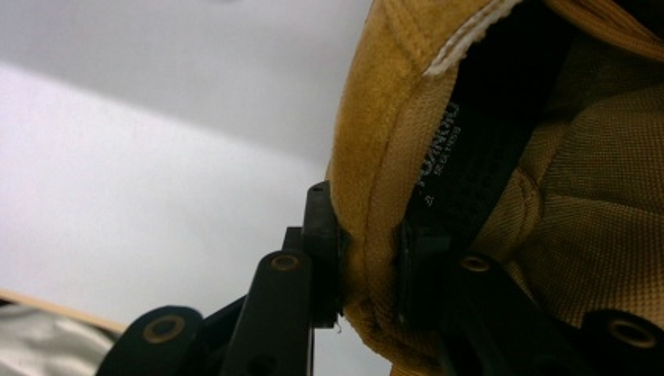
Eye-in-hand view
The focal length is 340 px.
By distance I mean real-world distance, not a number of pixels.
How far from point (414, 88) is point (346, 218)? Answer in a sentence. It comes to 3.4 cm.
Is the distance from the camera to point (346, 218) smaller than the distance from the camera to point (580, 71)? Yes or no? yes
What is the distance between point (281, 215) and point (552, 108), measured point to point? Tell me briefly. Looks like 16.3 cm.
